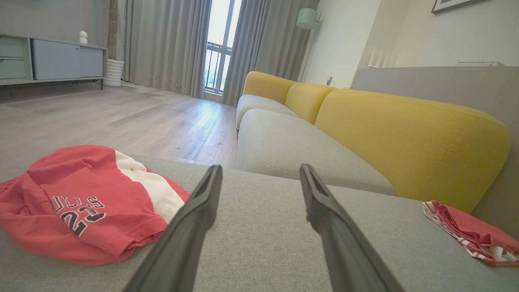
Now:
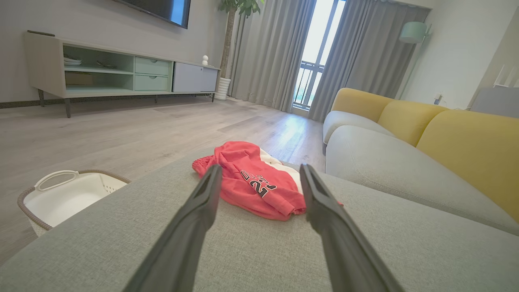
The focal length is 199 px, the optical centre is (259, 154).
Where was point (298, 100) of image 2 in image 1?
[210, 85]
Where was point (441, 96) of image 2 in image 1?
[331, 77]
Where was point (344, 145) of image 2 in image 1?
[250, 130]
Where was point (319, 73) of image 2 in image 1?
[228, 55]
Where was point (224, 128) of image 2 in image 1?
[117, 121]
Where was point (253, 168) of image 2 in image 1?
[87, 187]
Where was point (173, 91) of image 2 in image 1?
[37, 78]
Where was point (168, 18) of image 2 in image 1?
out of view
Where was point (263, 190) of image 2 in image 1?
[80, 225]
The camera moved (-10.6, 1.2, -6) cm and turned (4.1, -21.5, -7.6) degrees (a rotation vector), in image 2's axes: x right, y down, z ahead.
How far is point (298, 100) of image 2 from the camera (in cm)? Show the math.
Match in image 1: (210, 85)
Lens distortion: small
Without the rotation = (210, 85) rotated by (-4.1, 21.5, 7.6) degrees = (294, 101)
Shift in x = 294 - 298 = -4 px, too small to triangulate
Depth by eye: about 387.9 cm
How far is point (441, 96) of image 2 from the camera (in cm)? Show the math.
Match in image 1: (331, 77)
Lens distortion: too large to triangulate
Depth by eye: about 190.4 cm
